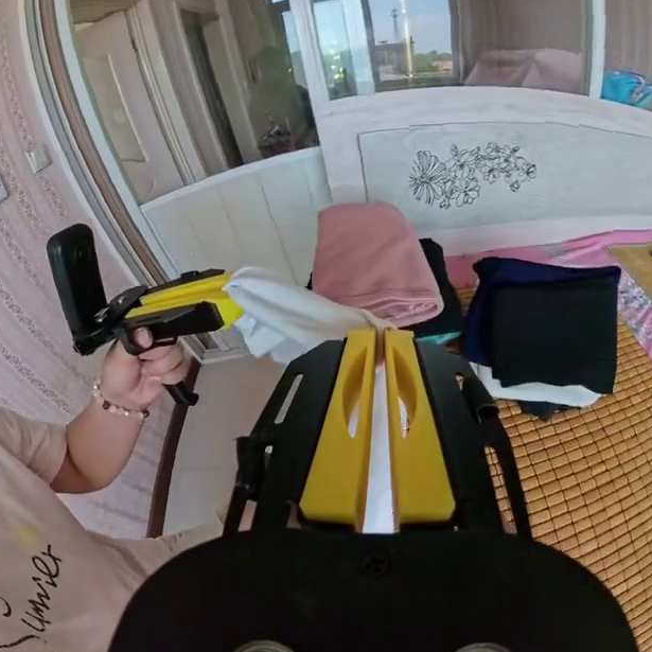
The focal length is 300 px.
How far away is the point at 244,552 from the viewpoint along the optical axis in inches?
1.81

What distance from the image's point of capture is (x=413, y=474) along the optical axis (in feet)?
0.20

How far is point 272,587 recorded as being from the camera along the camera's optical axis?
4.0 centimetres

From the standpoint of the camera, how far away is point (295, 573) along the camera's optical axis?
0.04 metres

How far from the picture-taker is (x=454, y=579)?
0.04m

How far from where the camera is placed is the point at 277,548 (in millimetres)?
47

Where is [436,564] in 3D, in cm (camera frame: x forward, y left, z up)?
(4.0, -1.8, -4.3)

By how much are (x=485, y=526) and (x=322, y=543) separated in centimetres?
3.4

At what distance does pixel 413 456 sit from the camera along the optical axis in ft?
0.22

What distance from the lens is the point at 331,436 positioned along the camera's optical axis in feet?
0.24

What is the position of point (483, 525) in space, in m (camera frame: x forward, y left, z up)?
(0.048, -0.032, -0.043)

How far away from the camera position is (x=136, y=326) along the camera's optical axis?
8.39 inches

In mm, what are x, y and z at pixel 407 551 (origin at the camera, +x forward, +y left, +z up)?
(43, -13, -41)
